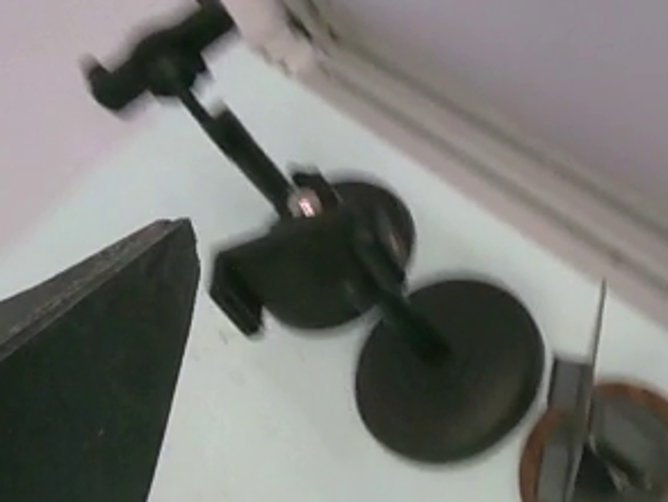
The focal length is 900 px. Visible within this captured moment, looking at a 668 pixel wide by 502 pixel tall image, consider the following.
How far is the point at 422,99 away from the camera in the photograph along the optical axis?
0.645 metres

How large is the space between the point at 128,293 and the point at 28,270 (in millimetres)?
616

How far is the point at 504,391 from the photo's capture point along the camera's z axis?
0.468 meters

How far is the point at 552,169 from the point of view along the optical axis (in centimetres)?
56.0

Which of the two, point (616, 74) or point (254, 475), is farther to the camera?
point (254, 475)

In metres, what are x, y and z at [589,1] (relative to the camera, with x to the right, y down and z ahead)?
(0.121, -0.118, 0.404)

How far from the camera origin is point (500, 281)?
516 millimetres

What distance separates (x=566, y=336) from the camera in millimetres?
483

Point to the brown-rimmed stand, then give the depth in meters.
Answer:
(614, 471), 0.417 meters

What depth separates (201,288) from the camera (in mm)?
617

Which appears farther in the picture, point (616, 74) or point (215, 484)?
point (215, 484)

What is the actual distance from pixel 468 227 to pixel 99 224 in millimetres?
299

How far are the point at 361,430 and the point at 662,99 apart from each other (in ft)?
0.800

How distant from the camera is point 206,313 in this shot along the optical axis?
1.996 feet

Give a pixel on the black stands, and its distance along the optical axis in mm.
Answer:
(447, 375), 486 mm

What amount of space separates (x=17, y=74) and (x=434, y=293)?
364 mm

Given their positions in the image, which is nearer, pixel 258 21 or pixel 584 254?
pixel 584 254

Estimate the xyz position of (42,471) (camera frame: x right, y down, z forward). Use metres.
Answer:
(-0.031, 0.023, 0.105)

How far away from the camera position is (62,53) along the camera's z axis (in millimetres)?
687
